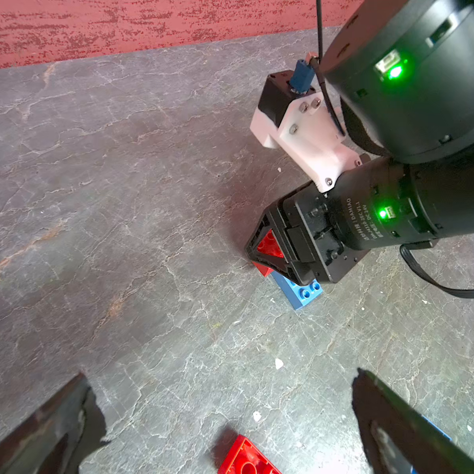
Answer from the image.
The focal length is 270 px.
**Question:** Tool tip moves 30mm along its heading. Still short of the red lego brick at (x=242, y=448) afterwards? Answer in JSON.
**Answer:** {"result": true}

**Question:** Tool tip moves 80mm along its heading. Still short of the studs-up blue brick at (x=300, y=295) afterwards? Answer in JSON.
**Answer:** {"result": true}

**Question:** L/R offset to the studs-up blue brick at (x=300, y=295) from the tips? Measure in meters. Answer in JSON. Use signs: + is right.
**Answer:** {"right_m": 0.082}

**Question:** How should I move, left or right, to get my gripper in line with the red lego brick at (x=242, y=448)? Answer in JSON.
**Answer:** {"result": "right"}

